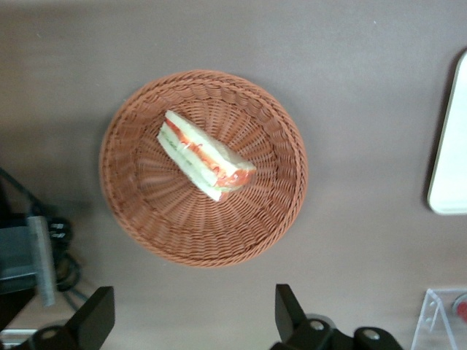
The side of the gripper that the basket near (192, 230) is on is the left.
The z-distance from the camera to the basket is 0.476 metres.
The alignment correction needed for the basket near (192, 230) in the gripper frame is 0.059 metres to the left and 0.085 metres down.
